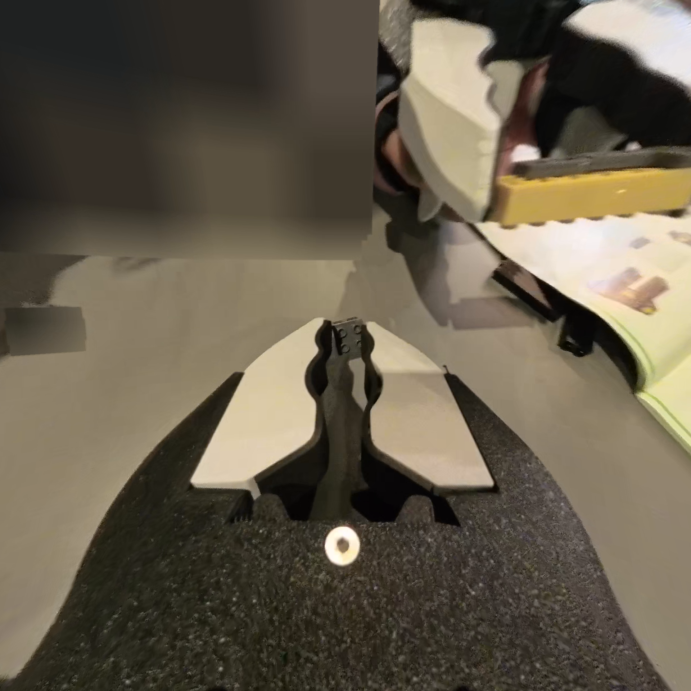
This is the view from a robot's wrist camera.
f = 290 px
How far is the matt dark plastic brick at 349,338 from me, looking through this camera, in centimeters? Looks like 15.2cm.
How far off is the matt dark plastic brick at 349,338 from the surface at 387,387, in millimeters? Estimated: 66mm.
